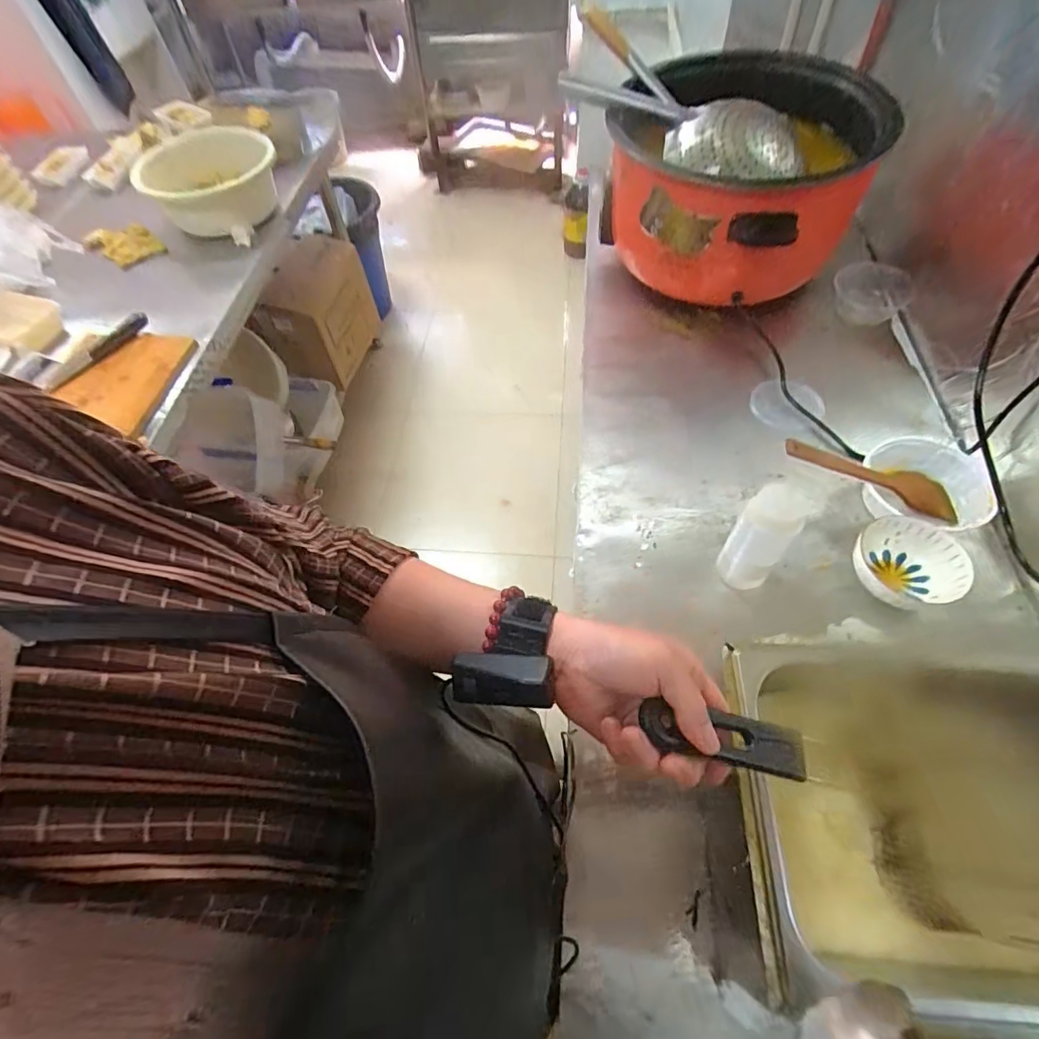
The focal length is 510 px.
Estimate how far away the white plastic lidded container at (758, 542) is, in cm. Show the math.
Edges: (795, 486), (725, 584)
Real size ≈ 15.4 cm
Apparent size = √((795 − 725)² + (584 − 486)²) = 120 px
Depth = focal length × real size / apparent size = 510 × 15.4 / 120 = 65.5 cm
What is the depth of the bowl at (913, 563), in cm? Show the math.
Edges: (852, 563), (973, 563)
Real size ≈ 16.3 cm
Apparent size = 973 − 852 = 121 px
Depth = focal length × real size / apparent size = 510 × 16.3 / 121 = 68.7 cm
